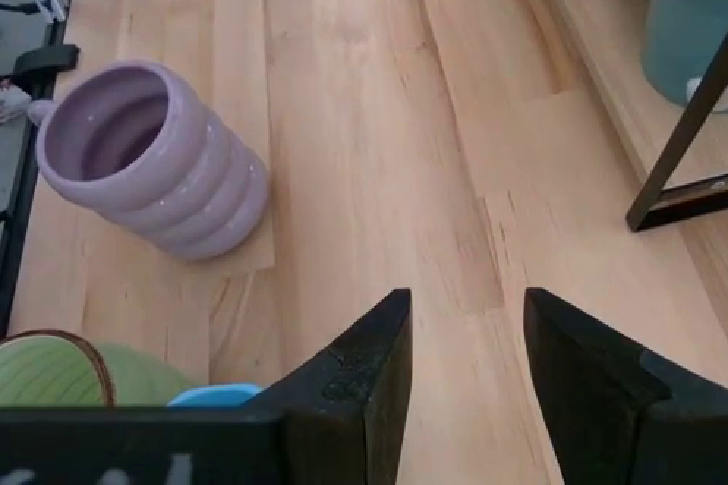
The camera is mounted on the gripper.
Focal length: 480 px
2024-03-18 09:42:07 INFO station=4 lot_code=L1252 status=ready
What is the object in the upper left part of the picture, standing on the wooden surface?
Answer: It is a shiny lilac mug with a rippled, ringed body.
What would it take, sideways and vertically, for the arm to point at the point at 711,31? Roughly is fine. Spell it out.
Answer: five inches to the right, then two inches up
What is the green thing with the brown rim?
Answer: It looks like a green ceramic cup or bowl with ridges on its inside.
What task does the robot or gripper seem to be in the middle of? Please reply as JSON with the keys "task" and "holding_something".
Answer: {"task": "moving an open gripper over a wooden tabletop with mugs or cups, perhaps to pick one up", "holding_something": false}
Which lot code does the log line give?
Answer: L1252
